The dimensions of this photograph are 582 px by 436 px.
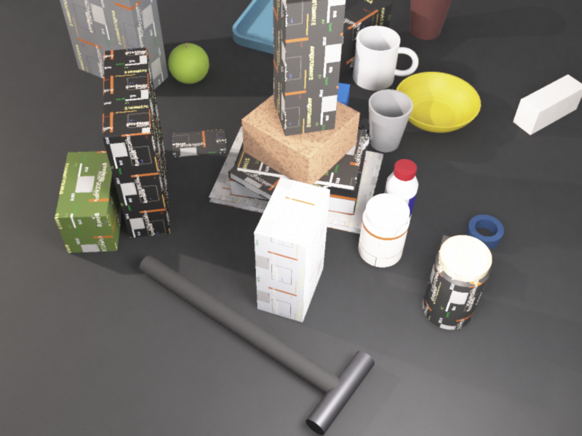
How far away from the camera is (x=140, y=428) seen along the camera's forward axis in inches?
31.81

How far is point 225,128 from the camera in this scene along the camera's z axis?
1.136 metres

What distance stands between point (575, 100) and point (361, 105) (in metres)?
0.353

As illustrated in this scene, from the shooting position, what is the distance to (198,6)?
135.8 centimetres

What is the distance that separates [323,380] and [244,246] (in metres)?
0.243

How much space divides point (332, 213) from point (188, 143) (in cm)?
27.3

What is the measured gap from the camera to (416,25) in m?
1.281

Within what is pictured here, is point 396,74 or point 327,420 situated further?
point 396,74

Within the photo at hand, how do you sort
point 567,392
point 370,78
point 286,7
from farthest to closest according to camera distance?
point 370,78 > point 567,392 > point 286,7

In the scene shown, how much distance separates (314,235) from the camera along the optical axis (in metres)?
0.810

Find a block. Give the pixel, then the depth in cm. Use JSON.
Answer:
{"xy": [548, 104], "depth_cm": 110.9}

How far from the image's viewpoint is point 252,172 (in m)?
0.992

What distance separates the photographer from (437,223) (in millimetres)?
1013

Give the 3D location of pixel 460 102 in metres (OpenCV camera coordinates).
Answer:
(0.286, -0.196, 1.164)

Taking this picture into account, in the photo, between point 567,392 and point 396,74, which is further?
point 396,74

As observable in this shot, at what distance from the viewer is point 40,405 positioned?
0.825 m

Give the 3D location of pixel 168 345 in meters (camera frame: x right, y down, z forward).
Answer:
(-0.156, 0.162, 0.878)

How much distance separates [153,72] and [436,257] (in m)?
0.604

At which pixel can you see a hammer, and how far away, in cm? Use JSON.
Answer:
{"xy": [270, 346], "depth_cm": 85.2}
